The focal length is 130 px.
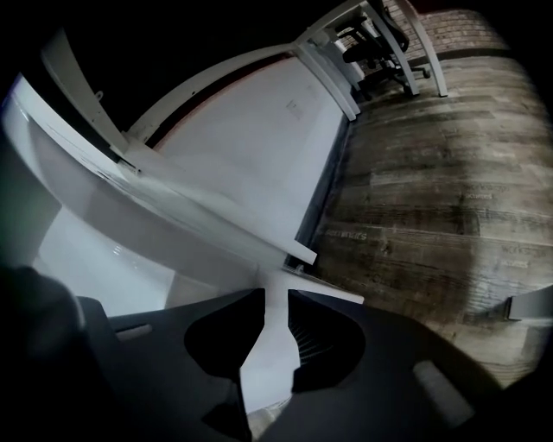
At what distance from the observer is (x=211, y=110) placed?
12.44 inches

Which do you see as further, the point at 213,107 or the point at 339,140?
the point at 339,140

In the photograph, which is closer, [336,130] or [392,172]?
[392,172]

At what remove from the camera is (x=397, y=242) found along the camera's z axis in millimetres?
307

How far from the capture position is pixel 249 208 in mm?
415

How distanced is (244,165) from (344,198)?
437 mm

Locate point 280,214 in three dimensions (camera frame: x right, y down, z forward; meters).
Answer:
(0.011, -0.030, 0.480)

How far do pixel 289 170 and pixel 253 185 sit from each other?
0.537 ft

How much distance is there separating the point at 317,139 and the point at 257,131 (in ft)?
1.073

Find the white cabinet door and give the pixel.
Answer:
(174, 198)

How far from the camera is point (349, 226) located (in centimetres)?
46.1

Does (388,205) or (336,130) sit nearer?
(388,205)

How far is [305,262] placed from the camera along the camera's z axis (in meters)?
0.487

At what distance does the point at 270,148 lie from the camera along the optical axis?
43.9 centimetres

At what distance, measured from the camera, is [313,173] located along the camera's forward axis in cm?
55.9

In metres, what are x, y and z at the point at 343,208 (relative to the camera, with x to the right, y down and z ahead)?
(0.281, -0.060, 0.518)

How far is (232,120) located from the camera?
1.175 ft

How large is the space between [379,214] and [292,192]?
33.2 cm
